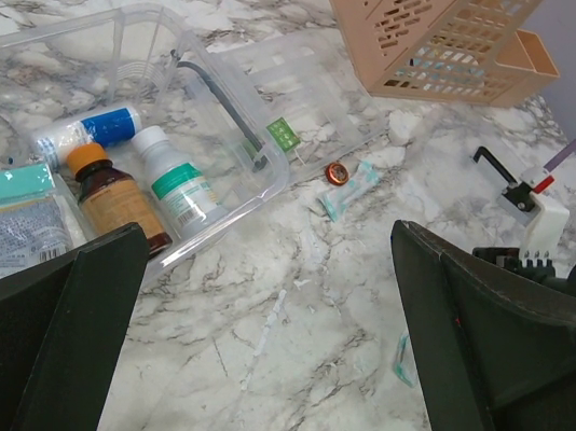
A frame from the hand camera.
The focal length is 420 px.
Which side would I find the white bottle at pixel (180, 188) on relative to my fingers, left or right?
left

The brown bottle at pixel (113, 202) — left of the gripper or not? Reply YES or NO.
YES

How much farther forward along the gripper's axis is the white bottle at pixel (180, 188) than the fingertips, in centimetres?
about 12.6 centimetres

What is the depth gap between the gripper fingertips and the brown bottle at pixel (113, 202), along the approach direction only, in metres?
about 0.101 metres

